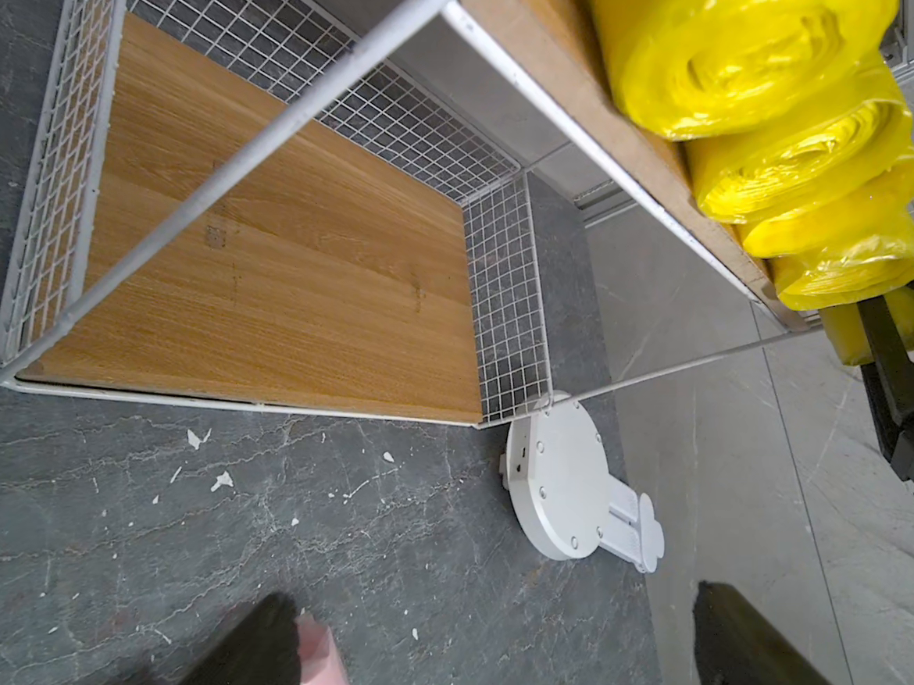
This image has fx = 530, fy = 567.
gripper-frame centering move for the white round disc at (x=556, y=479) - right by 4.6 cm, down by 20.2 cm
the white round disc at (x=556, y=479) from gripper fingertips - 33.4 cm
